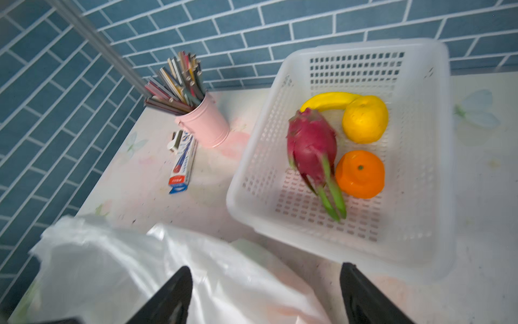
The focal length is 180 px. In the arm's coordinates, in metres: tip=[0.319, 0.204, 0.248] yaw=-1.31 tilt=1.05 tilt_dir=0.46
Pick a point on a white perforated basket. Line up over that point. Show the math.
White perforated basket: pixel (394, 236)
Spot straight below the gripper: (309, 284)
Offset right in the image ≈ 0.132 m
Offset up in the image ≈ 0.055 m
Image right, in the arm's axes = (cos(yaw), sin(yaw)) = (cos(-1.31), sin(-1.31)) = (0.258, -0.966)
Image up, in the arm's axes = (-sin(yaw), cos(yaw)) = (0.966, 0.258)
Move = offset right × image right + offset up × image up = 0.132 × (0.258, -0.966) + 0.055 × (0.966, 0.258) = (0.087, -0.113) m
Target = tip + move = (0.319, 0.204) + (0.087, -0.113) = (0.406, 0.091) m
Length of the move = √(0.087² + (-0.113)²) = 0.143 m
Lined up before the move (within 0.02 m)? 0.143 ≥ 0.02, so no
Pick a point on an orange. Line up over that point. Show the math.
Orange: pixel (360, 169)
Spot straight below the gripper: (309, 284)
Offset right in the image ≈ 0.103 m
Offset up in the image ≈ 0.142 m
Image right, in the arm's axes = (cos(yaw), sin(yaw)) = (cos(-1.31), sin(-1.31)) = (0.258, -0.966)
Image up, in the arm's axes = (-sin(yaw), cos(yaw)) = (0.966, 0.258)
Move = offset right × image right + offset up × image up = 0.103 × (0.258, -0.966) + 0.142 × (0.966, 0.258) = (0.164, -0.063) m
Target = tip + move = (0.319, 0.204) + (0.164, -0.063) = (0.483, 0.141) m
Length of the move = √(0.164² + (-0.063)²) = 0.176 m
Lined up before the move (within 0.02 m)? 0.176 ≥ 0.02, so no
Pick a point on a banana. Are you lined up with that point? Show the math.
Banana: pixel (330, 100)
Spot straight below the gripper: (309, 284)
Offset right in the image ≈ 0.091 m
Offset up in the image ≈ 0.313 m
Image right, in the arm's axes = (cos(yaw), sin(yaw)) = (cos(-1.31), sin(-1.31)) = (0.258, -0.966)
Image up, in the arm's axes = (-sin(yaw), cos(yaw)) = (0.966, 0.258)
Move = offset right × image right + offset up × image up = 0.091 × (0.258, -0.966) + 0.313 × (0.966, 0.258) = (0.326, -0.007) m
Target = tip + move = (0.319, 0.204) + (0.326, -0.007) = (0.645, 0.197) m
Length of the move = √(0.326² + (-0.007)²) = 0.326 m
Lined up (within 0.02 m)? 0.326 ≥ 0.02, so no
